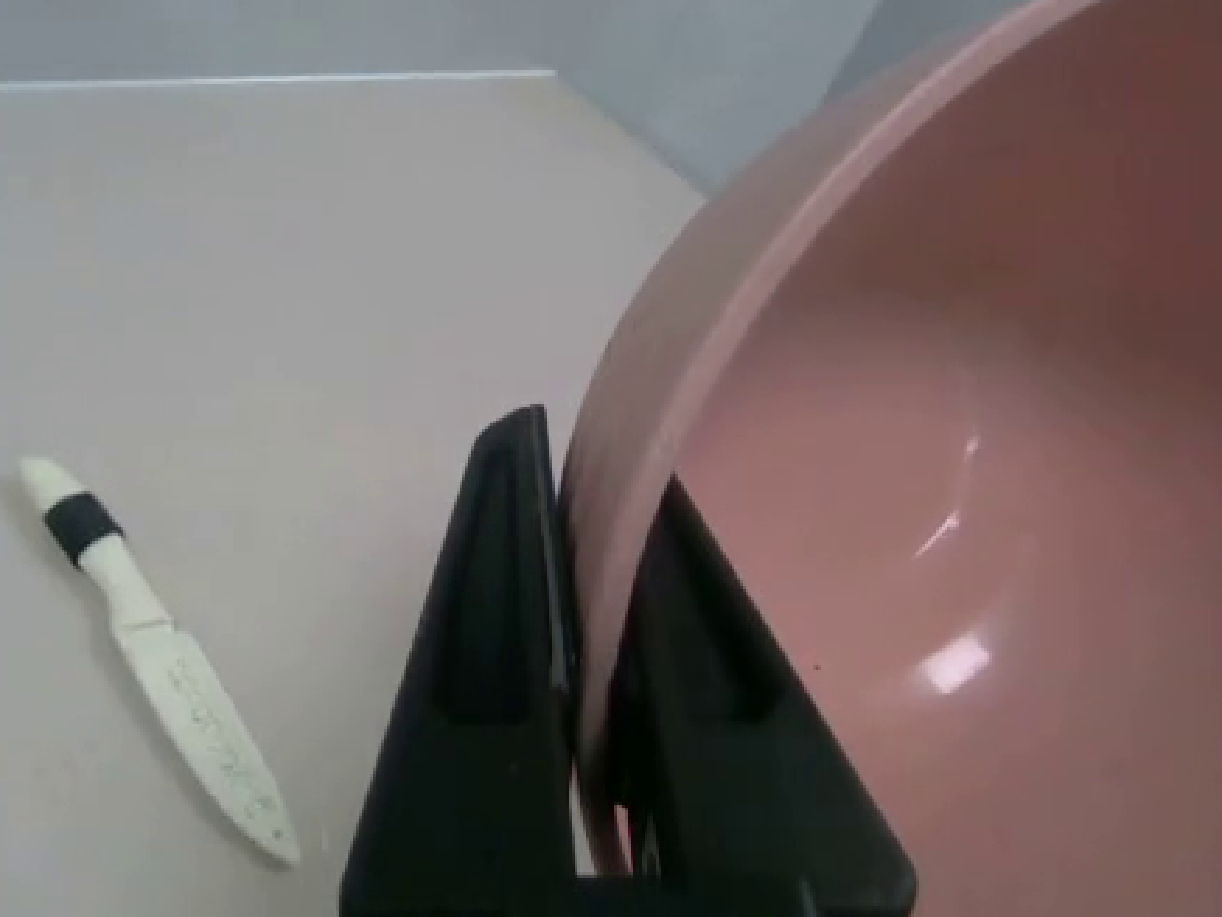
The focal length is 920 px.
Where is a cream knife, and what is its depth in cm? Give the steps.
Pixel: (158, 663)
Edges: (51, 461), (283, 864)
Apparent size = sqrt((283 - 51)^2 + (864 - 461)^2) = 465 px
Physical size: about 17.6 cm
Distance = focal length * physical size / apparent size = 920 * 17.6 / 465 = 34.8 cm
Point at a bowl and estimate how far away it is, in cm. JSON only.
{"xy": [1007, 480], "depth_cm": 16.2}
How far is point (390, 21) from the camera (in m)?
0.646
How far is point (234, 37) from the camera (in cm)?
57.8
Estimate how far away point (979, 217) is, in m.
0.135
